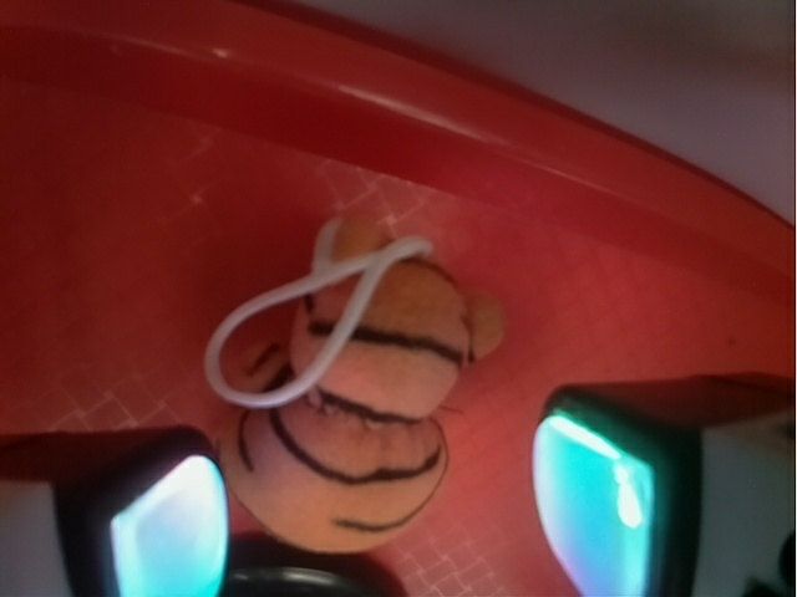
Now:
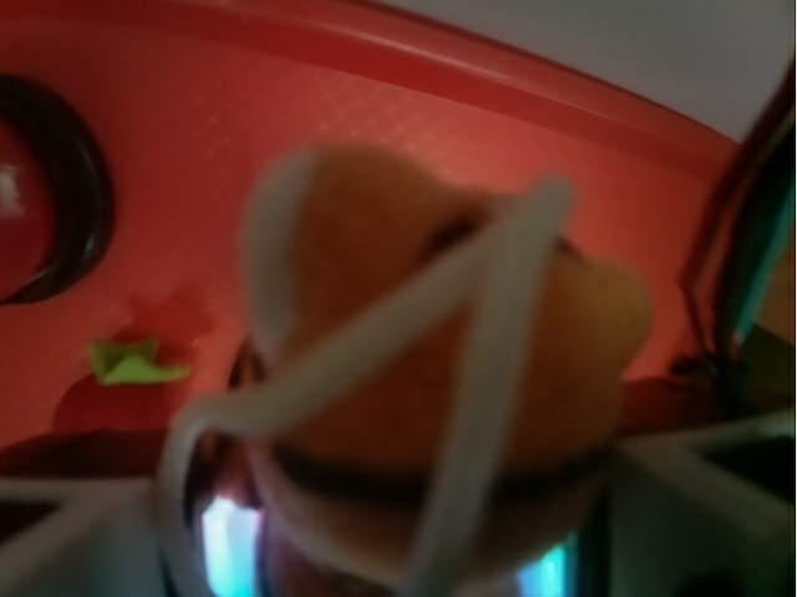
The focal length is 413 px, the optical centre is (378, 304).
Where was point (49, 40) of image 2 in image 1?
out of view
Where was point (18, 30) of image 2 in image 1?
out of view
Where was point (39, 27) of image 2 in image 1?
out of view
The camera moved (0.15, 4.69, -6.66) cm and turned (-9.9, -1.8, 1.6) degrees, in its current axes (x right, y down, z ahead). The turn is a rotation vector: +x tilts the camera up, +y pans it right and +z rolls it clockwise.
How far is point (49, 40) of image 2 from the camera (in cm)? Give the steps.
Match in image 1: out of view, so can't triangulate
Depth by eye ≈ 12.8 cm
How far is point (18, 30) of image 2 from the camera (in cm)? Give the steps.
Match in image 1: out of view, so can't triangulate
Depth by eye ≈ 12.5 cm
